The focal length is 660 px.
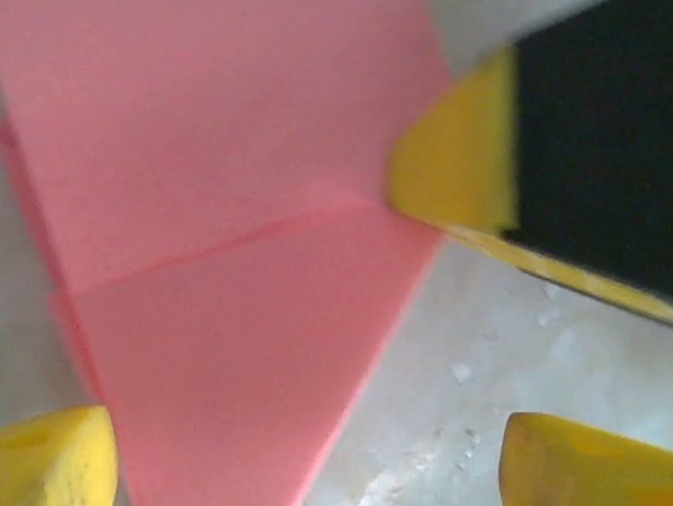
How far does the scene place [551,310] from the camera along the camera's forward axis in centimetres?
22.9

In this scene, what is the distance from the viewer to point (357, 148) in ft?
0.495

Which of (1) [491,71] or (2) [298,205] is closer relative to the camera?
(1) [491,71]

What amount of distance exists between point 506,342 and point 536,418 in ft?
0.435

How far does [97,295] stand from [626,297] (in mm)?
108

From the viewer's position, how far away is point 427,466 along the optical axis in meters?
0.201

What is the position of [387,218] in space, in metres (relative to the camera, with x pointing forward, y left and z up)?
(0.151, -0.011, 0.008)

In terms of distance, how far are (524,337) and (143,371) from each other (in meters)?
0.129

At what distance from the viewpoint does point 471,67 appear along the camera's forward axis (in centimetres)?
22.8

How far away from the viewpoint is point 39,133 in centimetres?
14.5

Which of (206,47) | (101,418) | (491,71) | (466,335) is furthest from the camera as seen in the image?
(466,335)

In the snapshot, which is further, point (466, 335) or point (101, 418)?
point (466, 335)

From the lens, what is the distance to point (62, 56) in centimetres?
14.5

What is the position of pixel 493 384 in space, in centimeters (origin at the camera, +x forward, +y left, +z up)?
(21.5, -4.9, -4.1)

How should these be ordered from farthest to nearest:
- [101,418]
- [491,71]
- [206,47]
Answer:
1. [206,47]
2. [491,71]
3. [101,418]

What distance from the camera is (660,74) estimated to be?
103 mm

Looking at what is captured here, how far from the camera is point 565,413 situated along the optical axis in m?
0.226

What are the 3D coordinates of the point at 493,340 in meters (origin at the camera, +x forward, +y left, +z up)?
(0.217, -0.050, -0.028)

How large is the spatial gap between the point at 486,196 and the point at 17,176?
117 mm

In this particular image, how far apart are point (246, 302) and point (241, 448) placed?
3.3 cm

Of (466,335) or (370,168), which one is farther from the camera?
(466,335)

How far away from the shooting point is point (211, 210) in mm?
148
